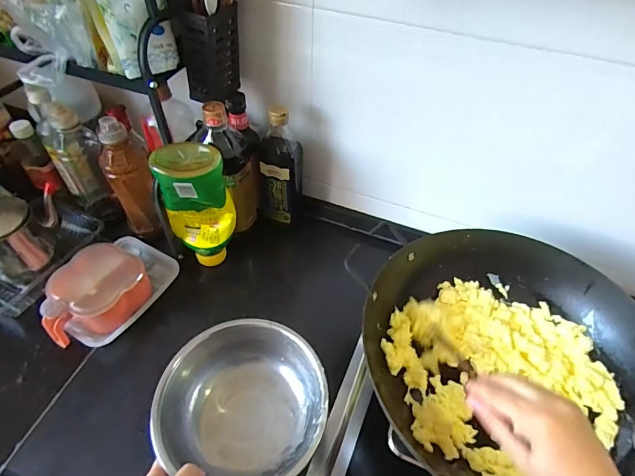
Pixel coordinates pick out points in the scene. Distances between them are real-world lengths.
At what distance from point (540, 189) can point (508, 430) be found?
1.425 feet

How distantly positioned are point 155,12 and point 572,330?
661mm

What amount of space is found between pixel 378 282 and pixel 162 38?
423 millimetres

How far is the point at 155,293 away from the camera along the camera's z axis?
64.5 centimetres

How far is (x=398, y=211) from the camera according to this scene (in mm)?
719

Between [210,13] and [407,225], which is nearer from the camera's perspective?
[210,13]

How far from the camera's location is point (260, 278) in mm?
788

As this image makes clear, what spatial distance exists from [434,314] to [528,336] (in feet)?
0.417

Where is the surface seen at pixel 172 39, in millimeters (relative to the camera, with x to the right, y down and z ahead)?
(-196, -268, 522)

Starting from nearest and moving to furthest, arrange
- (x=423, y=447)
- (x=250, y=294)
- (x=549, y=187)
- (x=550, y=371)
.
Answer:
(x=423, y=447), (x=550, y=371), (x=549, y=187), (x=250, y=294)

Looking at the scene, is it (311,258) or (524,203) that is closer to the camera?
(524,203)

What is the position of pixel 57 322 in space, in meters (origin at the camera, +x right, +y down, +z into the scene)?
(-0.378, 0.123, 0.562)

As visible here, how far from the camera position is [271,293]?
0.798 meters

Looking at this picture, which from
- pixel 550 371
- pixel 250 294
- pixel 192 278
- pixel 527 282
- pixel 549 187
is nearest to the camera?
pixel 550 371

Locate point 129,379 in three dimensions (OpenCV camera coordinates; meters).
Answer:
(-0.276, 0.208, 0.570)

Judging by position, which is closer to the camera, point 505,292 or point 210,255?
point 505,292

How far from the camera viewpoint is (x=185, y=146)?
21.44 inches

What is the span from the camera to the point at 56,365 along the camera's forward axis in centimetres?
57.6

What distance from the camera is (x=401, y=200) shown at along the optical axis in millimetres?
706

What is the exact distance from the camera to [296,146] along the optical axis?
0.631 metres

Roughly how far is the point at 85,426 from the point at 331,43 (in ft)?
2.088

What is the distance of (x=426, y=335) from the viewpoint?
503 mm

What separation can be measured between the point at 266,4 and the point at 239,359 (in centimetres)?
50.3
